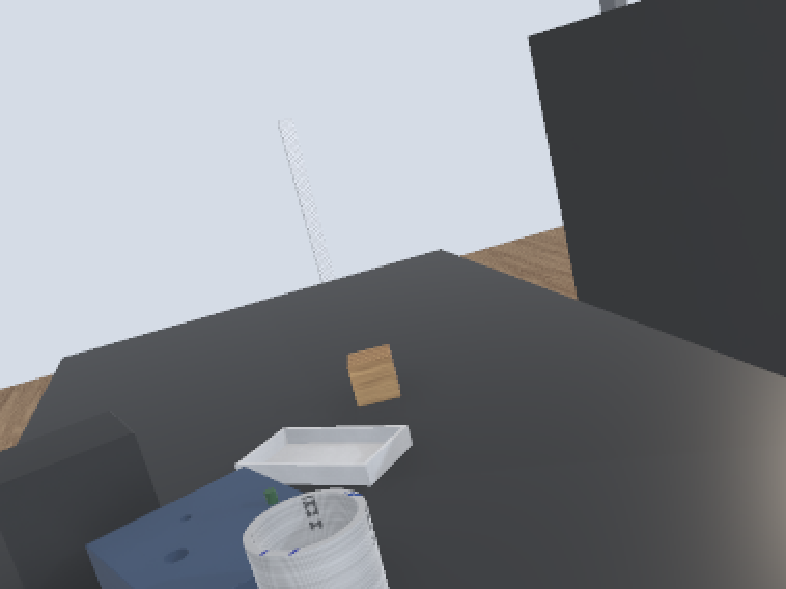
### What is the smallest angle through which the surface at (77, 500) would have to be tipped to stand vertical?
approximately 0 degrees

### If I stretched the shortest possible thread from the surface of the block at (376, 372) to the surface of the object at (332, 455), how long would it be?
approximately 68 mm

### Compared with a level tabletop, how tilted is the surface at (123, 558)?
approximately 1 degree

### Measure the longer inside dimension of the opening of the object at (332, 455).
approximately 105 mm

